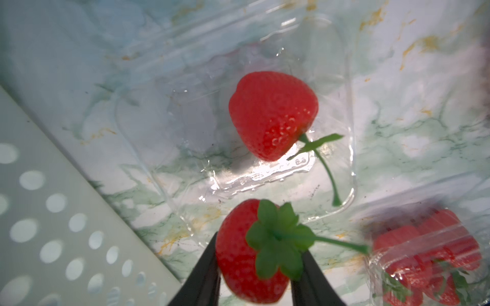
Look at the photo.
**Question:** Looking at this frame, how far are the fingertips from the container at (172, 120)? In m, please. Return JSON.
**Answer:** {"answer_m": 0.081}

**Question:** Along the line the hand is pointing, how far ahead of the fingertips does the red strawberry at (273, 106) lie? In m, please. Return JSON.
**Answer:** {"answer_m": 0.017}

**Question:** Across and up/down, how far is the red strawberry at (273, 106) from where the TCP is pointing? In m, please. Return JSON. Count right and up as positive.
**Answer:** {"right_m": 0.009, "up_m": 0.066}

